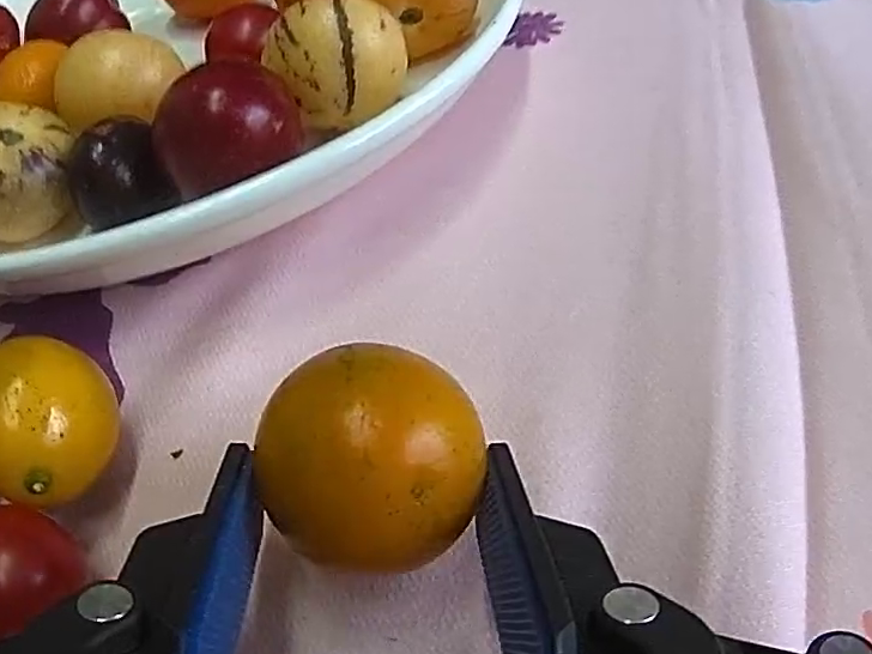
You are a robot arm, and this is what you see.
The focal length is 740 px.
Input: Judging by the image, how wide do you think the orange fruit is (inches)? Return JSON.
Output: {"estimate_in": 1.4}
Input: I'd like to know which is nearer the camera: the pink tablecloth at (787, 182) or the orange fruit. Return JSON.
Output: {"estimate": "orange fruit"}
